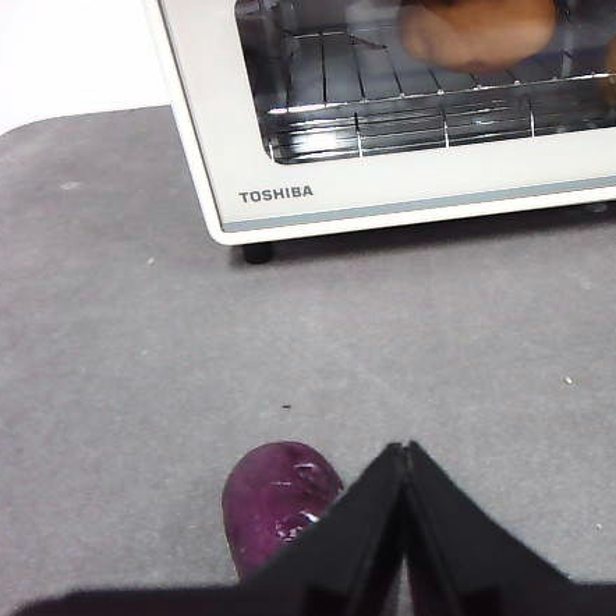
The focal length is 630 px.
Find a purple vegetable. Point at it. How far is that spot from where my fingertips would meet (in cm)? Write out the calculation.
Where the fingertips would meet: pixel (407, 487), depth ~ 12.3 cm
Purple vegetable: pixel (282, 487), depth ~ 21.0 cm
Forward = object depth - fingertip depth = 21.0 - 12.3 = 8.7 cm
Right of the fingertips ~ -4.1 cm
Down from the fingertips ~ 2.1 cm
Straight-line distance = sqrt(forward**2 + right**2 + down**2) = sqrt(8.7**2 + (-4.1)**2 + 2.1**2) = 9.8 cm
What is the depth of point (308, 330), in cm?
35.0
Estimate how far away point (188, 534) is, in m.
0.249
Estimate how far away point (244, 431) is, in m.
0.292
